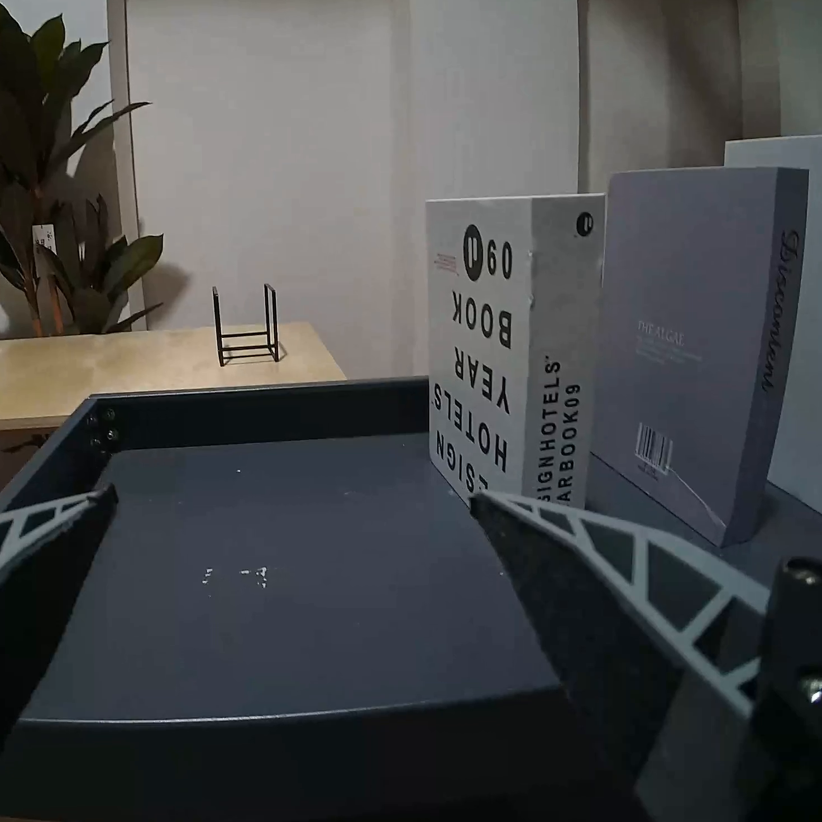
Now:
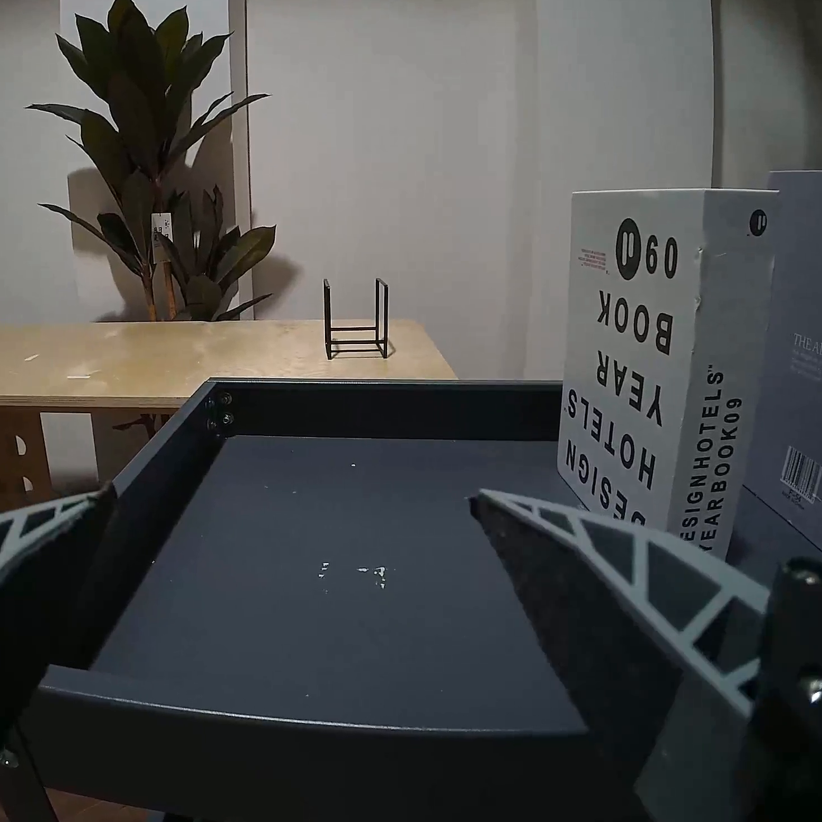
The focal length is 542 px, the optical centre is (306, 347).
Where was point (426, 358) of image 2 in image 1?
[316, 359]
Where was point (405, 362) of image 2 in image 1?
[295, 365]
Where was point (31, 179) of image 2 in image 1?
out of view
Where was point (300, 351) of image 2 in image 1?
[192, 360]
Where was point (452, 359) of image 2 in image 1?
[341, 359]
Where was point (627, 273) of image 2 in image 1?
[473, 275]
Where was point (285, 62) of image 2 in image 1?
[168, 69]
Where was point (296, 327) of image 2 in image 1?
[188, 335]
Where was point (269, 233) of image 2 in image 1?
[157, 241]
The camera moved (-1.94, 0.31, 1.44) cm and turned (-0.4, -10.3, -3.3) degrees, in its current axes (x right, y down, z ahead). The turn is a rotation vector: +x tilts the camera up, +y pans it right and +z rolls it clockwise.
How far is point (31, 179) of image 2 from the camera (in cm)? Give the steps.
Match in image 1: out of view, so can't triangulate
Depth ~ 169.4 cm
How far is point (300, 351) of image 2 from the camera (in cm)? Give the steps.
Match in image 1: (192, 360)
Lens distortion: small
Without the rotation = (192, 360) rotated by (0.4, 10.3, 3.3) degrees = (291, 352)
Disparity in x = 291 - 300 = -9 px, too small to triangulate
Depth ~ 112.4 cm
